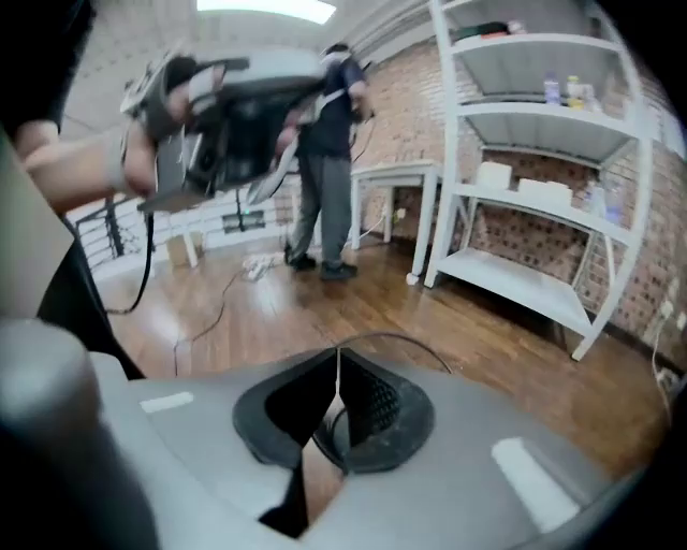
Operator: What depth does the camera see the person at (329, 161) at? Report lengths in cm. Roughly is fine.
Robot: The person at (329, 161) sits about 78 centimeters away.
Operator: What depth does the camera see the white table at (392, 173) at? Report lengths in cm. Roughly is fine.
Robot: The white table at (392, 173) sits about 104 centimeters away.
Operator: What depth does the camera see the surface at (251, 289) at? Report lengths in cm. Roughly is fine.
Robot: The surface at (251, 289) sits about 103 centimeters away.
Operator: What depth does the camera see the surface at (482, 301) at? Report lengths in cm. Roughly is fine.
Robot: The surface at (482, 301) sits about 78 centimeters away.
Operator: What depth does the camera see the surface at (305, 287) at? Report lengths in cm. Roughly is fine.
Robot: The surface at (305, 287) sits about 104 centimeters away.
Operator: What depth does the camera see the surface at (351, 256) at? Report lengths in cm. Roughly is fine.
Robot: The surface at (351, 256) sits about 151 centimeters away.
